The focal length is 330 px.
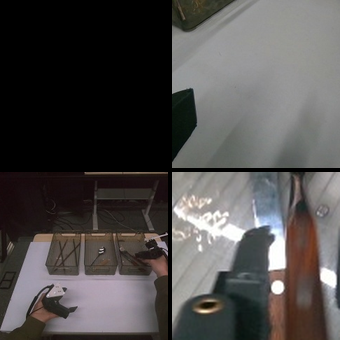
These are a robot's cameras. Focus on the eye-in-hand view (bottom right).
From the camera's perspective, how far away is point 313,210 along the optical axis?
0.18 m

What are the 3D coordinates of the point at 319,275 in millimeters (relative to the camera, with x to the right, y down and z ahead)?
(31, 9, 161)

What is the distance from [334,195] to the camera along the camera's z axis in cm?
18.0

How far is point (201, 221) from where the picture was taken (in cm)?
18.2

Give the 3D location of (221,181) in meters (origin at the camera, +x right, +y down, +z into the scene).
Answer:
(-0.020, -0.043, 0.190)

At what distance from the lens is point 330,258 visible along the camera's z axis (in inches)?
6.61

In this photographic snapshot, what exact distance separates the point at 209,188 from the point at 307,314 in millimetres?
91

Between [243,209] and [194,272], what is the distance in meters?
0.04

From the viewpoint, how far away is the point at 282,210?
6.96 inches

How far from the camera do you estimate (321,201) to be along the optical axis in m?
0.18

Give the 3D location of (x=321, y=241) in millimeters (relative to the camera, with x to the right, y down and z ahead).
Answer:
(34, -8, 171)

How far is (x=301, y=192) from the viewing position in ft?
0.59

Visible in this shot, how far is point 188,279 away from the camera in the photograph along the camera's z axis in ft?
0.56

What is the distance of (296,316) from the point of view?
0.15m
